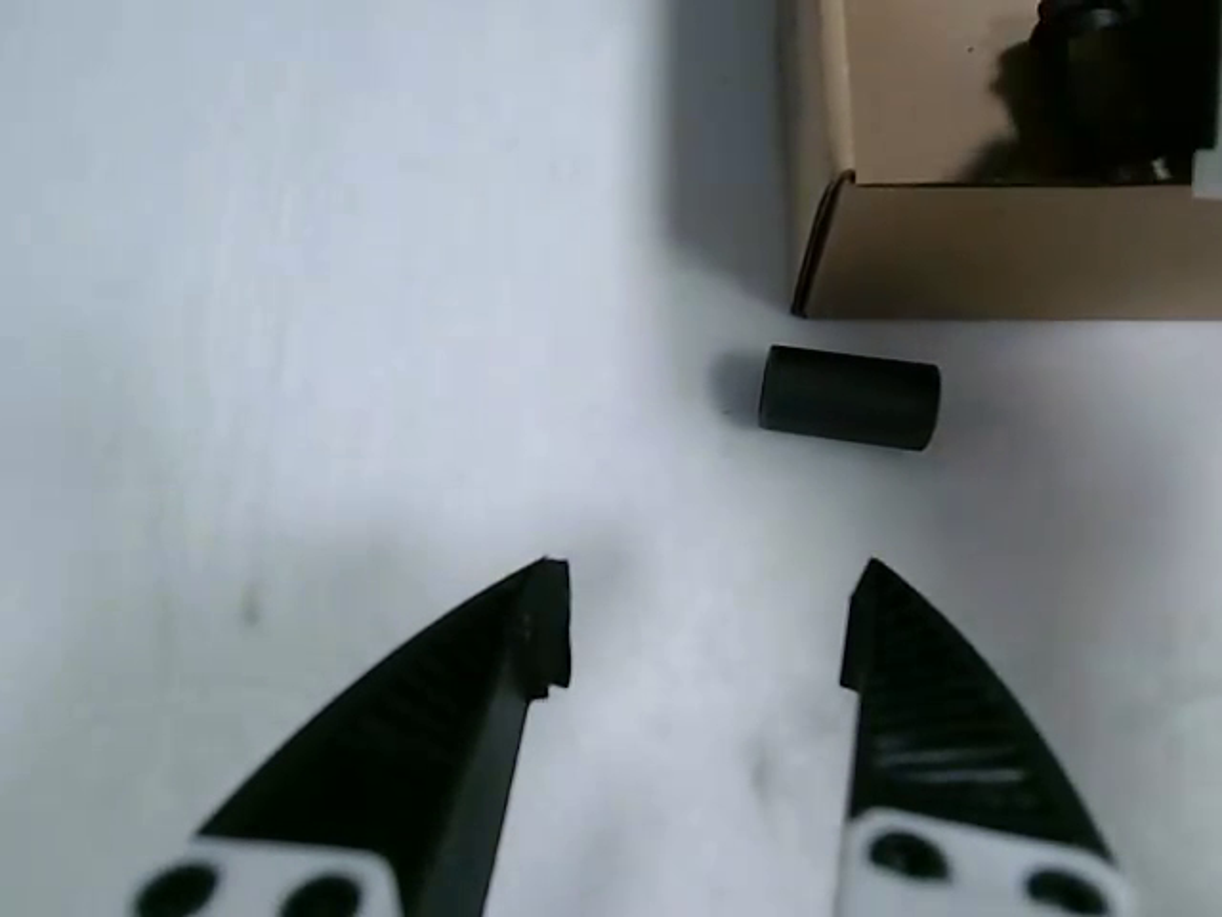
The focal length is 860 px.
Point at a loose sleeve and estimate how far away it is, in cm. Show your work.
Pixel: (850, 396)
Opposite edges: (760, 387), (938, 409)
Span in the image = √((938 - 760)² + (409 - 387)²) = 179 px
True span ≈ 3.6 cm
Depth = focal length × true span / span in the image = 860 × 3.6 / 179 = 17.3 cm
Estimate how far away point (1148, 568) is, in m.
0.175
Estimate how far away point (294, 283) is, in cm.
20.8
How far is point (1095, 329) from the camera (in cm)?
19.6
